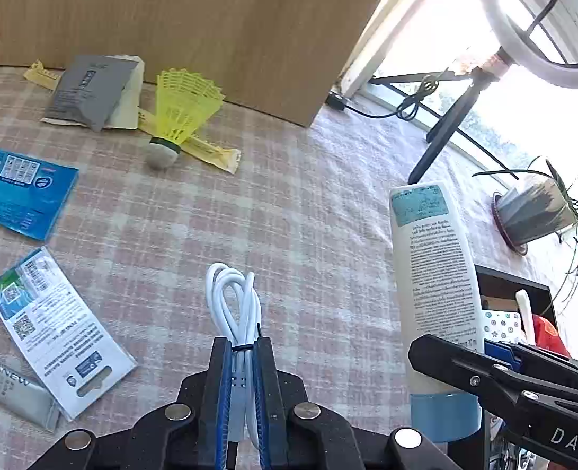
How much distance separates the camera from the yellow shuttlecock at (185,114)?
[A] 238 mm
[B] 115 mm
A
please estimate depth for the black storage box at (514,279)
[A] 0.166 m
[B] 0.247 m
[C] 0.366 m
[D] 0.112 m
C
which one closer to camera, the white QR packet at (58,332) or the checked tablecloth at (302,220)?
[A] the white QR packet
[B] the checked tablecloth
A
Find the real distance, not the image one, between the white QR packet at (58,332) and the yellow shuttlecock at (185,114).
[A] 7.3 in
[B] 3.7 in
A
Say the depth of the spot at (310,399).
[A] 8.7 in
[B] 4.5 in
A
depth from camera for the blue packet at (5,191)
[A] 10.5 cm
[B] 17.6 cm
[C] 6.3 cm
B
